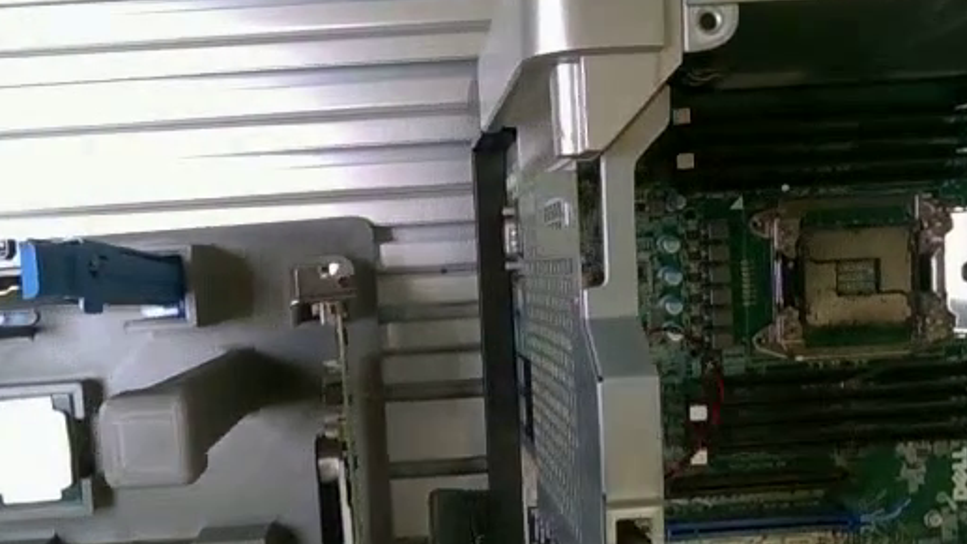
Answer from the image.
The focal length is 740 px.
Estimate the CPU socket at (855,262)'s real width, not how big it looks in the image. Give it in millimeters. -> I'd estimate 81 millimeters.
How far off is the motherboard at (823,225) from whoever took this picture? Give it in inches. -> Depth: 13.6 inches.
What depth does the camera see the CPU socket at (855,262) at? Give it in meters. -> Around 0.346 meters.
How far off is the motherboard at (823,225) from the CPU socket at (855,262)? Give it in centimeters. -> Looks like 2.4 centimeters.
